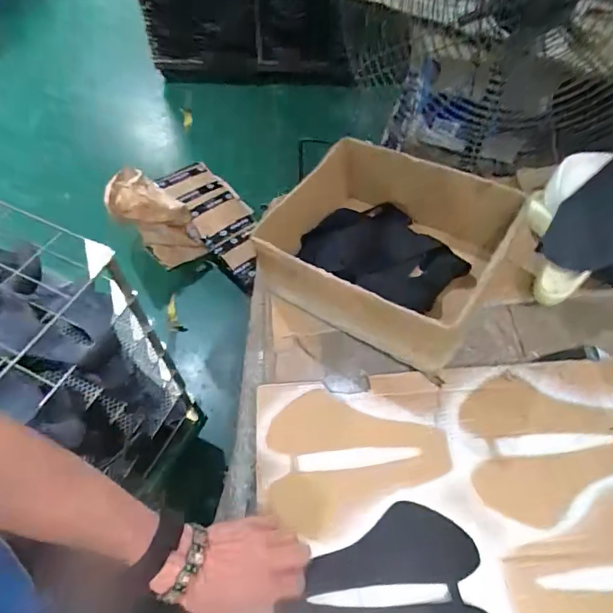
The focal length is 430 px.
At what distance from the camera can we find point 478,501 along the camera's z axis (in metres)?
0.556

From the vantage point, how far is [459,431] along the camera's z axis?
59.9cm

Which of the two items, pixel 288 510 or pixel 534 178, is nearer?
pixel 288 510

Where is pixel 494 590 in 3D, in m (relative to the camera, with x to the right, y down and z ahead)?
(0.218, 0.330, 0.504)

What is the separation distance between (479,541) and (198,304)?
1.417m

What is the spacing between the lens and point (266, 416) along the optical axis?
624 mm

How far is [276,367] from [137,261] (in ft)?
4.564

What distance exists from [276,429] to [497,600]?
0.330 meters

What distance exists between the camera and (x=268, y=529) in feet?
1.530

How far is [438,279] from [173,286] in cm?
136.6

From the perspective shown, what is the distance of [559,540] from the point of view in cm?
53.0

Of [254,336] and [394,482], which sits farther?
[254,336]

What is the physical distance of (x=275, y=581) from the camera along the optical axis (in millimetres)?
436

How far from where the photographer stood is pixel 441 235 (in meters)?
0.781

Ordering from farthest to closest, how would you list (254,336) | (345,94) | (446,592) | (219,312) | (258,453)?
1. (345,94)
2. (219,312)
3. (254,336)
4. (258,453)
5. (446,592)

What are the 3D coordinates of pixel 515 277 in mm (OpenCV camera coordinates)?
(329, -46, 681)

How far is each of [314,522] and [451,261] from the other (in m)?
0.459

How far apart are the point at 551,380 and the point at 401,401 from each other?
0.215m

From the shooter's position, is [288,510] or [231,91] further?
[231,91]

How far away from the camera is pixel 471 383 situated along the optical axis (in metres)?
0.629

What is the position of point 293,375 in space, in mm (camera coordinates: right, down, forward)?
(-20, 109, 682)

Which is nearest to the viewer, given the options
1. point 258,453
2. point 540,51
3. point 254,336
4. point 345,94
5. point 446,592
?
point 446,592

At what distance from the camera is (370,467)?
0.585m
